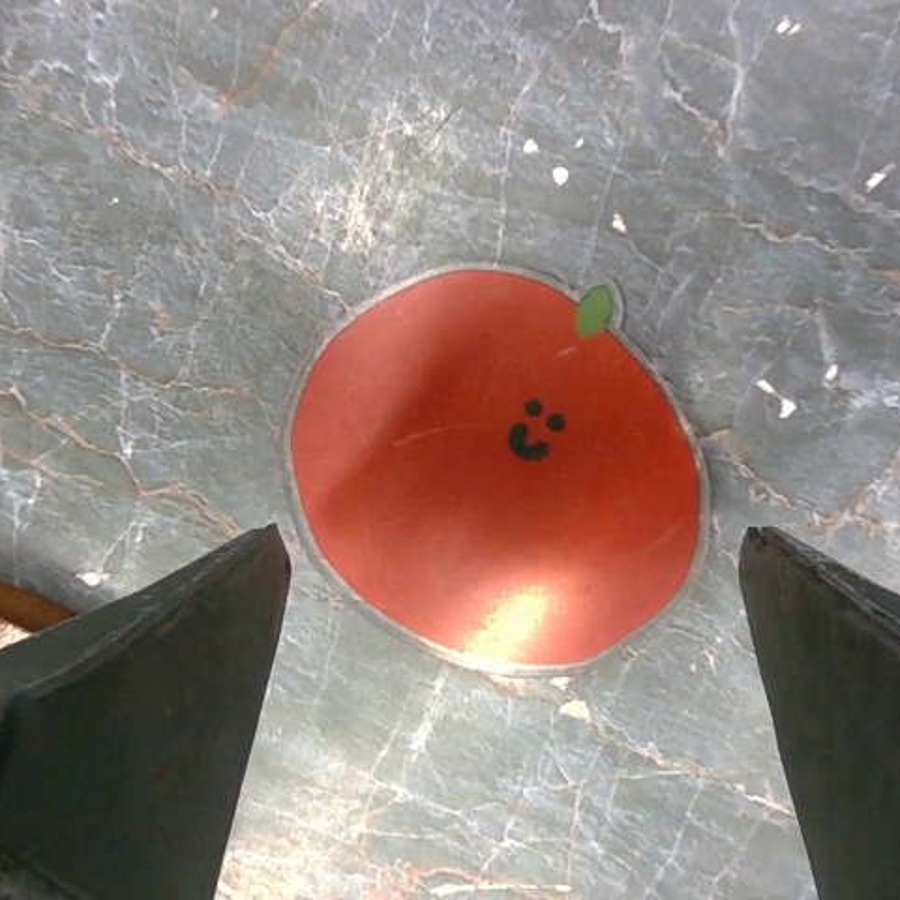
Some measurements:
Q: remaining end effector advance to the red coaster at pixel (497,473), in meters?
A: About 0.018 m, forward only.
